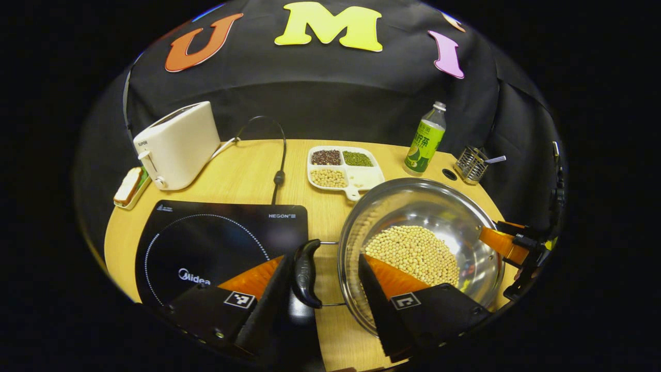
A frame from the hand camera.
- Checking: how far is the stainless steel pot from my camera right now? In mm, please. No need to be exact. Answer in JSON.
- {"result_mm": 208}
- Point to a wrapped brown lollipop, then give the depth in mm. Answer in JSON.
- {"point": null, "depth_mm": null}
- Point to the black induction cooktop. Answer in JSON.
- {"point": [217, 238]}
